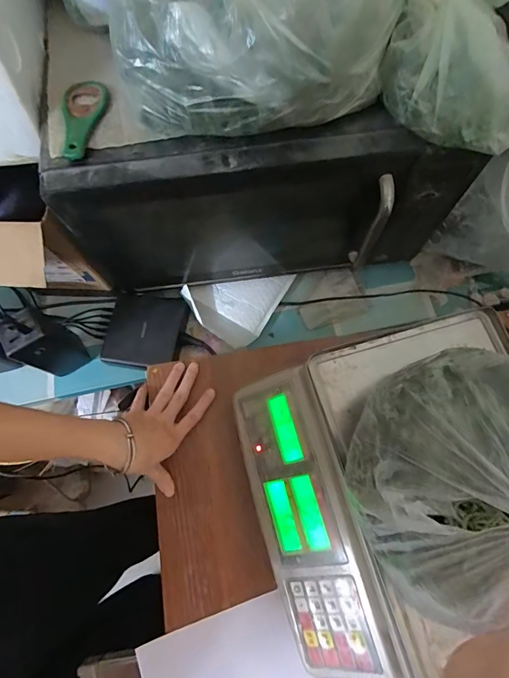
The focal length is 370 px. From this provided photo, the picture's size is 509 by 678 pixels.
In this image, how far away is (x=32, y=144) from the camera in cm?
38.1

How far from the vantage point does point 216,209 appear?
403 mm

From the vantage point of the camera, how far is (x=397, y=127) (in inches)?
13.84

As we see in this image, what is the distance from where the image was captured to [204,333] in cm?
58.0

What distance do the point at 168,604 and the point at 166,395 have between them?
0.751ft

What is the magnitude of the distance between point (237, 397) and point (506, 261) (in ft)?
1.386

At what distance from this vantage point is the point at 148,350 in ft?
1.818

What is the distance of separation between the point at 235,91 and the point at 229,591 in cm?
49.6

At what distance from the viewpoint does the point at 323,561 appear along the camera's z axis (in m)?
0.348

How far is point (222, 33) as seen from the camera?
28.3cm

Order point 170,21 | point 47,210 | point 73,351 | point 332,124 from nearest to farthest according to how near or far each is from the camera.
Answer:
point 170,21
point 332,124
point 47,210
point 73,351

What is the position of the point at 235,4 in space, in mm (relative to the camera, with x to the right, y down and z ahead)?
(-14, -243, 269)

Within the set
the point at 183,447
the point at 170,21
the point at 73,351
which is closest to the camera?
the point at 170,21

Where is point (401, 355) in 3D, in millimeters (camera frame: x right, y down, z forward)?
(145, 16, 365)

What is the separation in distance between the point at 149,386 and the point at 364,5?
1.396ft

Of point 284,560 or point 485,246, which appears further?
point 485,246

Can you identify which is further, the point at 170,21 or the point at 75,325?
the point at 75,325

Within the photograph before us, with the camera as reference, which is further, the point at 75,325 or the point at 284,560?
the point at 75,325

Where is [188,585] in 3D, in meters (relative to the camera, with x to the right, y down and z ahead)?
(-0.074, 0.276, 0.415)

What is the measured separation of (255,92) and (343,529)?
1.254 ft

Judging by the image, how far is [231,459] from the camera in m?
0.463

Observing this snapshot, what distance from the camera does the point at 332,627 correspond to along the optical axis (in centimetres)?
33.6

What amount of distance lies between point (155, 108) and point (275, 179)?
0.126 meters
